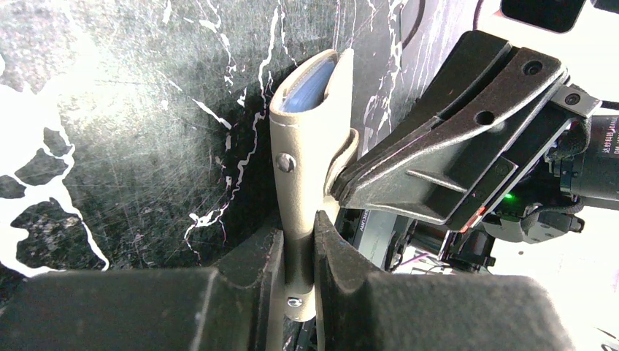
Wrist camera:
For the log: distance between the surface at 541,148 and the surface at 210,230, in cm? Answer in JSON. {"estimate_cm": 17.4}
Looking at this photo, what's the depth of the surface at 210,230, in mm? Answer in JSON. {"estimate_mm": 114}
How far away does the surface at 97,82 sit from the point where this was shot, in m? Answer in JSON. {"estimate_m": 0.067}
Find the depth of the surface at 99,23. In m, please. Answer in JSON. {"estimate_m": 0.064}
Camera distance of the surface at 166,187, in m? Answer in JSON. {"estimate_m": 0.092}
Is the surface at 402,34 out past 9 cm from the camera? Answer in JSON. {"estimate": true}
